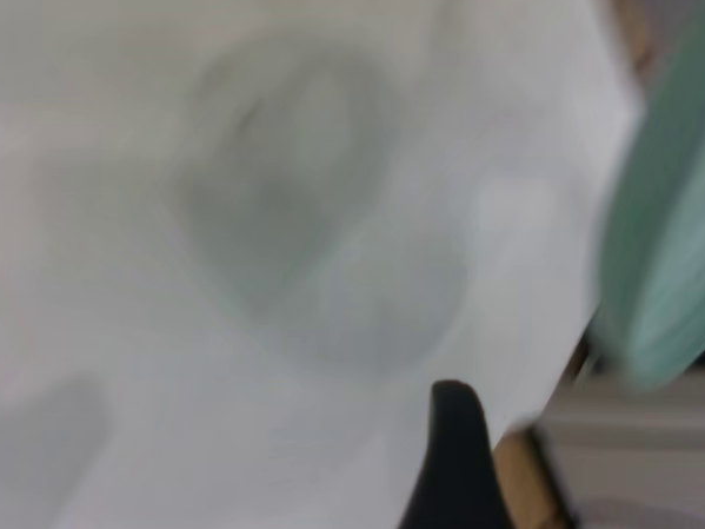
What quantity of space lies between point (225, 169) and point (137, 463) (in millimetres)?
116

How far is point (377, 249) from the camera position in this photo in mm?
357

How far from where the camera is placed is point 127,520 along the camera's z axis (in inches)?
9.30

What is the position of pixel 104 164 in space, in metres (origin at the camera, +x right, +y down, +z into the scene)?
(-0.084, -0.034, 0.245)

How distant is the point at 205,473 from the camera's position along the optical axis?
26.2 centimetres

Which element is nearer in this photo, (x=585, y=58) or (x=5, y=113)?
(x=5, y=113)

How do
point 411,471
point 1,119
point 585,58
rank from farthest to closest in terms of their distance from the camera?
point 585,58, point 411,471, point 1,119

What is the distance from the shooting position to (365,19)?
37.4cm

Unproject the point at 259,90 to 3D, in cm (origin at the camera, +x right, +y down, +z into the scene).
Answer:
(-3.9, -7.4, 30.7)

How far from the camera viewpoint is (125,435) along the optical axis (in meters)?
0.239

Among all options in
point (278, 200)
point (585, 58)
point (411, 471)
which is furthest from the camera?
point (585, 58)

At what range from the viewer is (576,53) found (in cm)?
59.9

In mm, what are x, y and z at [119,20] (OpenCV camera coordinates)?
(-82, -86, 258)

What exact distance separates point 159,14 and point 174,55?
0.015 m

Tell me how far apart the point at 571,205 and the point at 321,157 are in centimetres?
29.1

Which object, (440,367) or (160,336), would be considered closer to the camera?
(160,336)

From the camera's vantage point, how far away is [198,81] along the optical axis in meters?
0.282

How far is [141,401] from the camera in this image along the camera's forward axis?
245 millimetres

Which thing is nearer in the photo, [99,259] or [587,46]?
[99,259]

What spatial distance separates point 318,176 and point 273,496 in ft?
0.460

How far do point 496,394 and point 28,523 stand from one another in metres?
0.287

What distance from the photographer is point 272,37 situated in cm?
31.7
